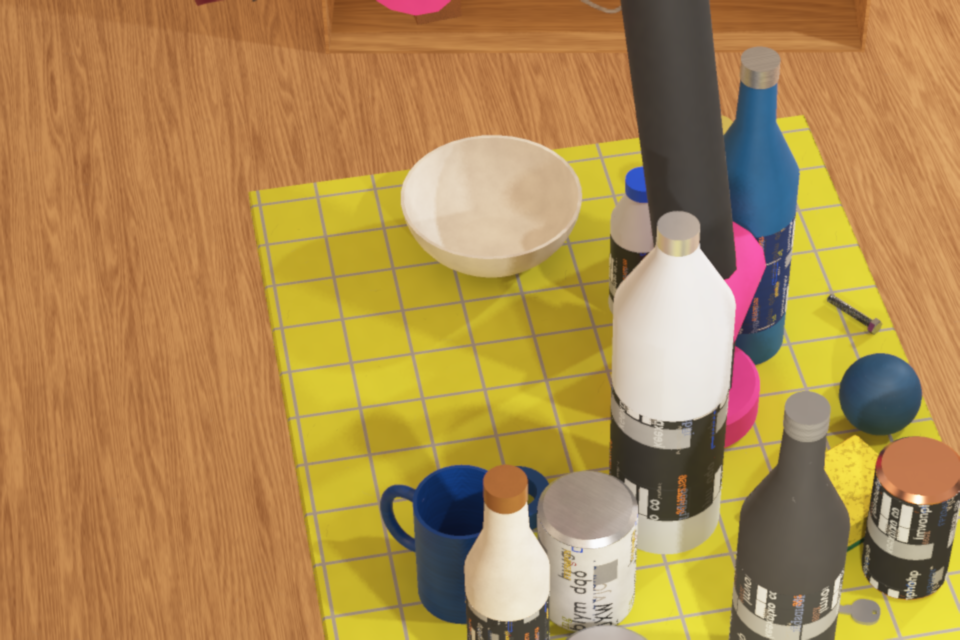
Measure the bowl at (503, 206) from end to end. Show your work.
Actual span ≈ 15.5 cm
Opposite edges: (402, 206), (580, 206)
Span in pixels = 580 - 402 = 178 px
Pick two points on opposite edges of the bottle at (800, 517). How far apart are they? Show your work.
Actual span ≈ 7.5 cm
Opposite edges: (740, 512), (849, 522)
Span in pixels = √((849 - 740)² + (522 - 512)²) = 109 px
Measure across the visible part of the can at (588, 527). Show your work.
Actual span ≈ 12.0 cm
Opposite edges: (588, 471), (588, 627)
Span in pixels = 627 - 471 = 156 px
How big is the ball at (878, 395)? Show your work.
Actual span ≈ 6.5 cm
Opposite edges: (851, 423), (909, 365)
Span in pixels = √((909 - 851)² + (423 - 365)²) = 82 px
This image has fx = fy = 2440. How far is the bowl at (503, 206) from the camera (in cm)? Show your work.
Depth = focal length · actual span / span in pixels = 2440 · 15.5 / 178 = 212.5 cm
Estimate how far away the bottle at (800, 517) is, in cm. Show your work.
Depth = focal length · actual span / span in pixels = 2440 · 7.5 / 109 = 167.9 cm
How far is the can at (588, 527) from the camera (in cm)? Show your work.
Depth = focal length · actual span / span in pixels = 2440 · 12.0 / 156 = 187.7 cm
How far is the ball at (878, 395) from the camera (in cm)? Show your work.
Depth = focal length · actual span / span in pixels = 2440 · 6.5 / 82 = 193.4 cm
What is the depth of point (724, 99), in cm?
358.9
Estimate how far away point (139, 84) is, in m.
3.639
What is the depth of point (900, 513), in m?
1.790
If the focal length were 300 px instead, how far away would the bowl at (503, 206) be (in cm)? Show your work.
Depth = focal length · actual span / span in pixels = 300 · 15.5 / 178 = 26.1 cm
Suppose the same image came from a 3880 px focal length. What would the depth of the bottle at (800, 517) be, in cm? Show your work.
Depth = focal length · actual span / span in pixels = 3880 · 7.5 / 109 = 267.0 cm
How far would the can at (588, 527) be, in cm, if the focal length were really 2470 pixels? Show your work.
Depth = focal length · actual span / span in pixels = 2470 · 12.0 / 156 = 190.0 cm
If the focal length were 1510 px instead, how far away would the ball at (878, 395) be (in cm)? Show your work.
Depth = focal length · actual span / span in pixels = 1510 · 6.5 / 82 = 119.7 cm
